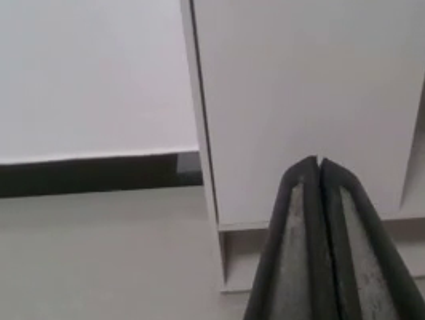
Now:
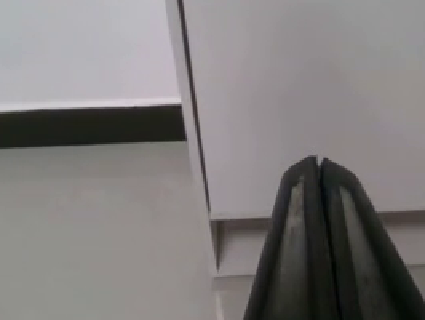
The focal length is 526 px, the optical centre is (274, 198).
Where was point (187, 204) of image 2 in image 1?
[198, 235]
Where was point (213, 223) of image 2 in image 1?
[221, 235]
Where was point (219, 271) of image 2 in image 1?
[227, 285]
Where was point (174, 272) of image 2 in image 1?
[188, 291]
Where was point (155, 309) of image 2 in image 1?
out of view
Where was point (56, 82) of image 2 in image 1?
[87, 134]
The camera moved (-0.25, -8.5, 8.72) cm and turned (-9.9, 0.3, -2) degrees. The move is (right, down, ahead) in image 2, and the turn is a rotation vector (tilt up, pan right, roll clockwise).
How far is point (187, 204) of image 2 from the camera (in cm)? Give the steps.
Match in image 1: (198, 235)
Lens distortion: small
With the camera's turn undone = (198, 235) rotated by (9.9, -0.3, 2) degrees = (195, 141)
Parallax in y = 141 - 204 = -63 px
Pixels from centre = 141 - 198 = -57 px
Depth = (focal length * move down - pixels from centre * move ahead) / parallax = (526 * (-8.5) - (-57) * 8.72) / (-63) = (-4471 - (-497.04)) / (-63) = -3973.96 / (-63) = 63.1 cm
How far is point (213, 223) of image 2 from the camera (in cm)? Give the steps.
Match in image 1: (221, 235)
Lens distortion: small
With the camera's turn undone = (221, 235) rotated by (9.9, -0.3, 2) degrees = (218, 142)
Parallax in y = 142 - 223 = -81 px
Pixels from centre = 142 - 198 = -56 px
Depth = (focal length * move down - pixels from centre * move ahead) / parallax = (526 * (-8.5) - (-56) * 8.72) / (-81) = (-4471 - (-488.32)) / (-81) = -3982.68 / (-81) = 49.2 cm
